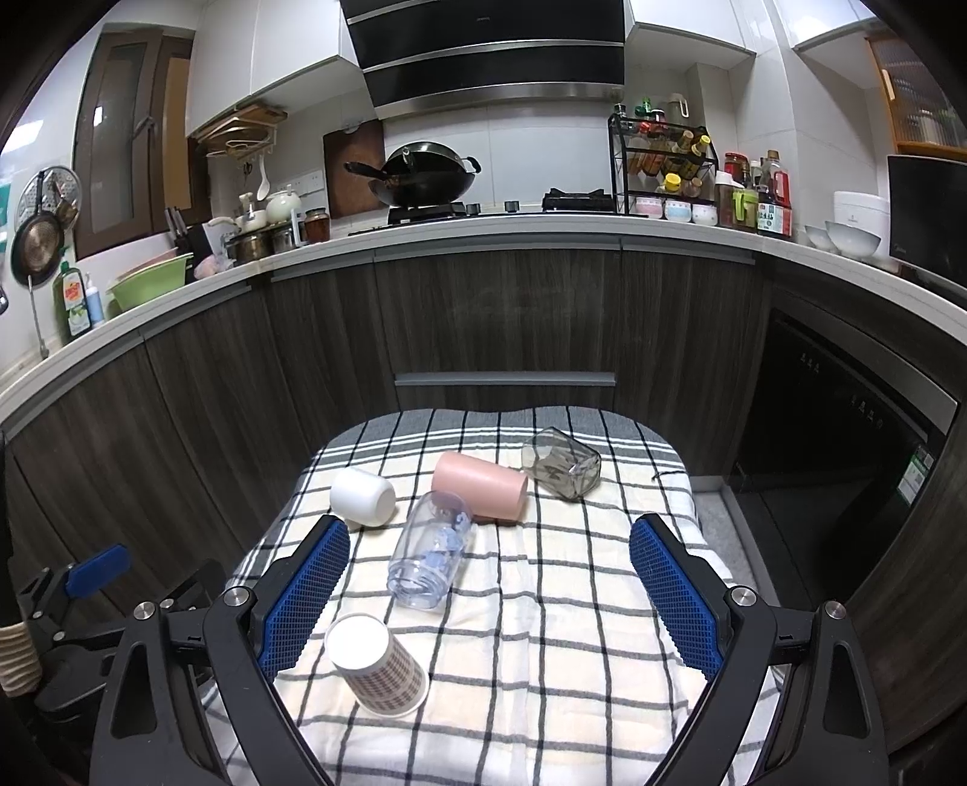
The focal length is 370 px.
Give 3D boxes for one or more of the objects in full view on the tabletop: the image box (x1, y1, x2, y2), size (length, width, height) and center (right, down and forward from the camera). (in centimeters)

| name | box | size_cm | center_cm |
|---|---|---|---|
| patterned paper cup | [324, 613, 429, 717] | [6.0, 5.9, 9.4] | [-8.2, 21.9, 22.7] |
| clear plastic bottle | [387, 491, 472, 609] | [11.5, 5.8, 6.5] | [-4.9, 16.8, 35.8] |

